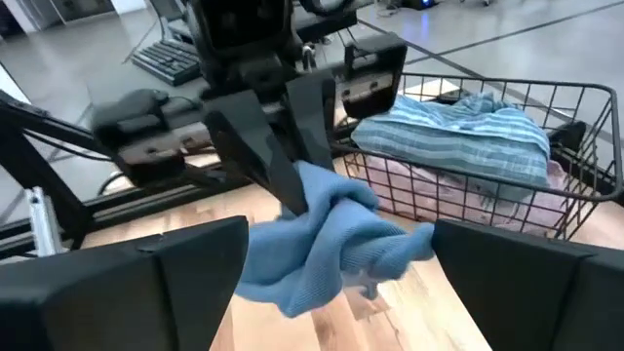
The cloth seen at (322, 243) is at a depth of 11.8 cm.
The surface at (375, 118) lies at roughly 38.7 cm from the camera.
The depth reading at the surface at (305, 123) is 16.9 cm.
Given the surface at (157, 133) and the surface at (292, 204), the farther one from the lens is the surface at (157, 133).
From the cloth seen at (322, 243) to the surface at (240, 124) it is 7.9 cm.
